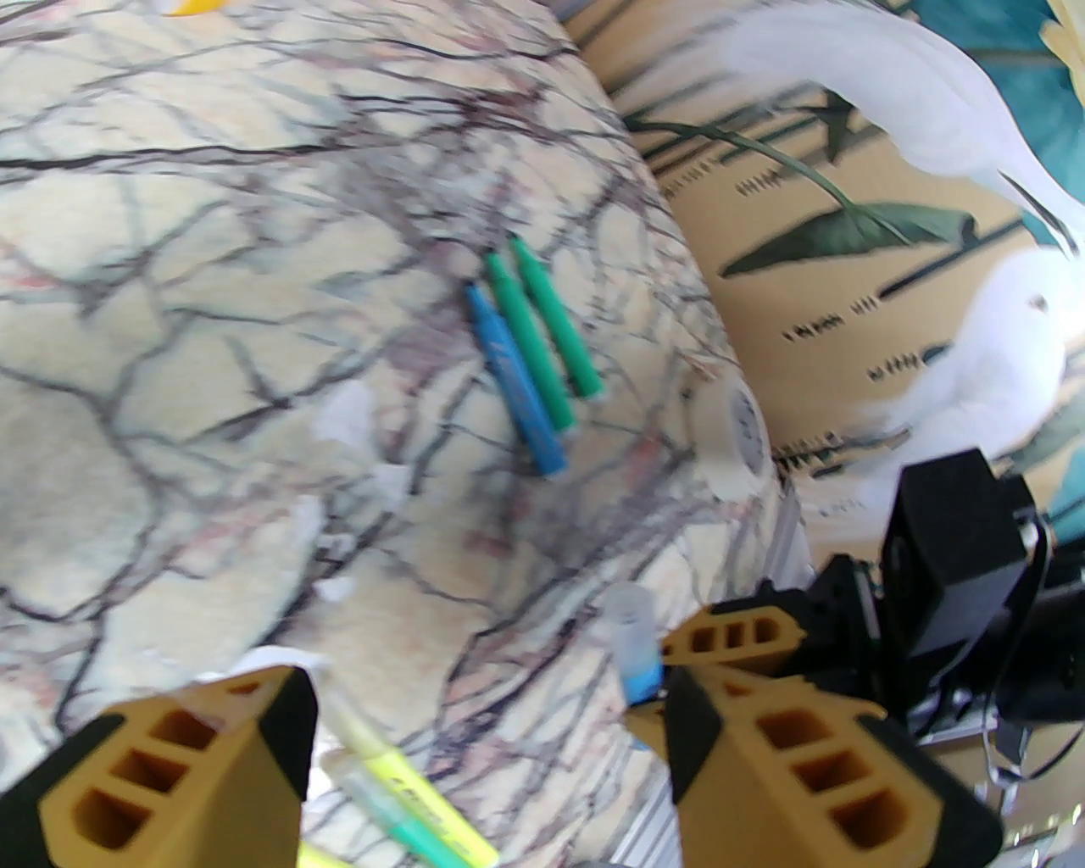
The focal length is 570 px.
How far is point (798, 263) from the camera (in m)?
0.595
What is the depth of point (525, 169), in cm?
40.1
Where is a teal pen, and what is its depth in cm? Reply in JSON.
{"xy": [341, 766], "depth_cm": 18.7}
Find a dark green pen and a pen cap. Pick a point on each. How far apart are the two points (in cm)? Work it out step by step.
Dark green pen: pixel (570, 345), depth: about 35.6 cm
Pen cap: pixel (627, 603), depth: about 14.5 cm
Gap across the image: about 9.7 cm
Depth gap = 35.6 - 14.5 = 21.1 cm
Total distance = sqrt(gap across the image^2 + depth gap^2) = sqrt(9.7^2 + 21.1^2) = 23.2 cm
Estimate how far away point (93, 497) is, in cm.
15.5
